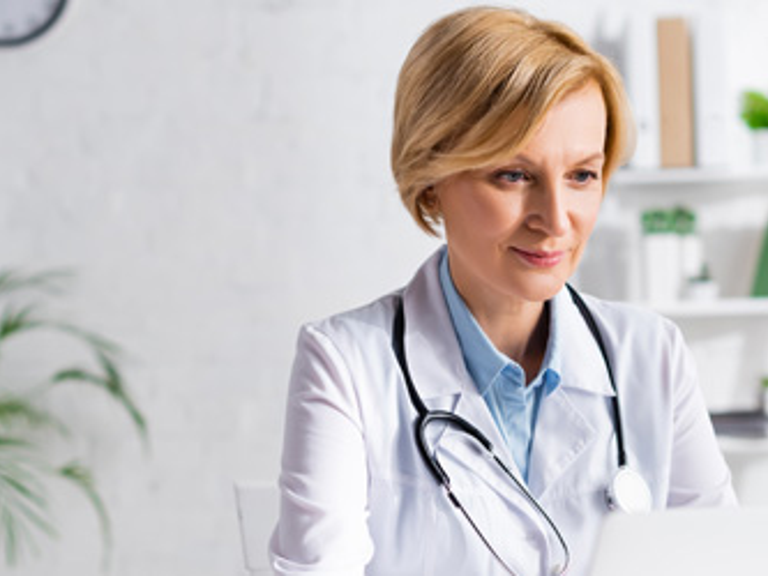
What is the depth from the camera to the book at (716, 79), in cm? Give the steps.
Opposite edges: (714, 7), (723, 168)
True size parallel to the image plane ≈ 29.8 cm
Size in the image = √((723 - 714)² + (168 - 7)²) = 161 px
Focal length ≈ 1250 px
Depth = focal length · true size / size in the image = 1250 · 29.8 / 161 = 231.4 cm
